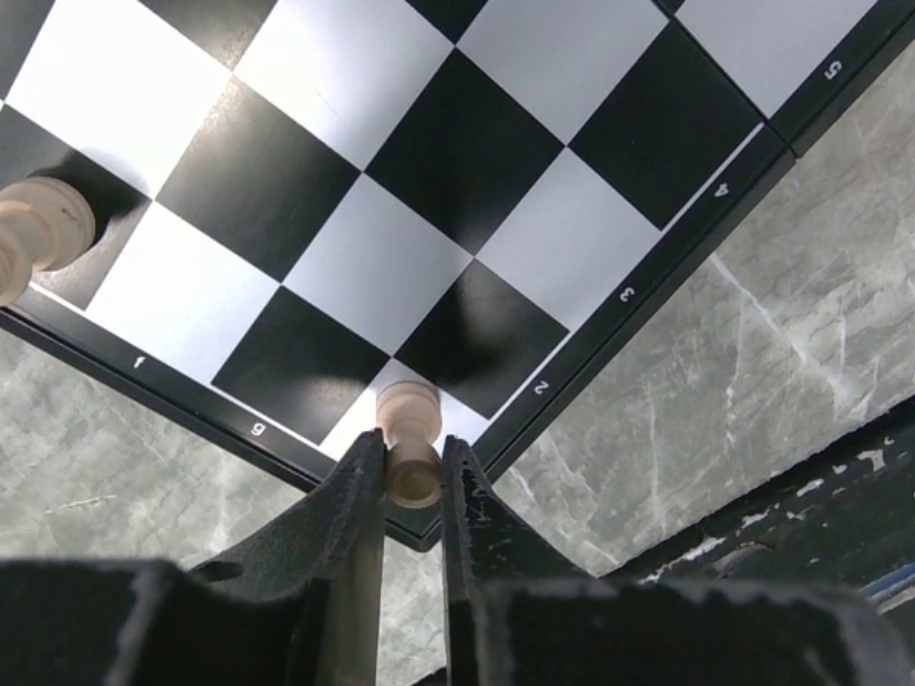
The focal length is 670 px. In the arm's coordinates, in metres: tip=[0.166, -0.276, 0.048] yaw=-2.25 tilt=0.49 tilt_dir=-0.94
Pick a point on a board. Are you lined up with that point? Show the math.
Board: pixel (413, 187)
Going straight down, the gripper lands at: (413, 415)
Offset right in the image ≈ 0.001 m
Offset up in the image ≈ 0.055 m
Image right, in the arm's axes = (cos(yaw), sin(yaw)) = (cos(-2.25), sin(-2.25)) = (-0.628, -0.778)
Image up, in the arm's axes = (-sin(yaw), cos(yaw)) = (0.778, -0.628)
Move = offset right * image right + offset up * image up = 0.001 * (-0.628, -0.778) + 0.055 * (0.778, -0.628) = (0.042, -0.035) m
Target = tip + move = (0.166, -0.276) + (0.042, -0.035) = (0.208, -0.311) m
Length of the move = sqrt(0.042^2 + (-0.035)^2) = 0.055 m
Lined up (within 0.02 m)? 0.055 >= 0.02, so no
